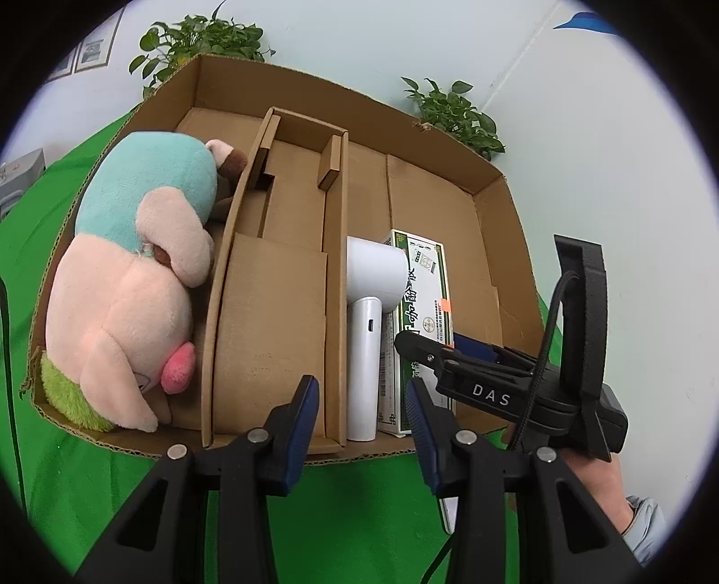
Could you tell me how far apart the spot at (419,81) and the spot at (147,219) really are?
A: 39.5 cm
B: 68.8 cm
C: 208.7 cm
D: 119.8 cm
D
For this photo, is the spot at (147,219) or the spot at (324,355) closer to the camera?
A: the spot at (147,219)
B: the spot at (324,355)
A
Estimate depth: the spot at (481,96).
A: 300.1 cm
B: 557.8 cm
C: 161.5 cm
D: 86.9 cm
D
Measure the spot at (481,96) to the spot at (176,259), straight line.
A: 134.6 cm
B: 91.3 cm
A
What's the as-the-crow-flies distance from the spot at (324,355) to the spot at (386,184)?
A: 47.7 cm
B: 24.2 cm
B
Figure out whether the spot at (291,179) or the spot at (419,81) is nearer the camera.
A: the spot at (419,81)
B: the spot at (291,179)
B
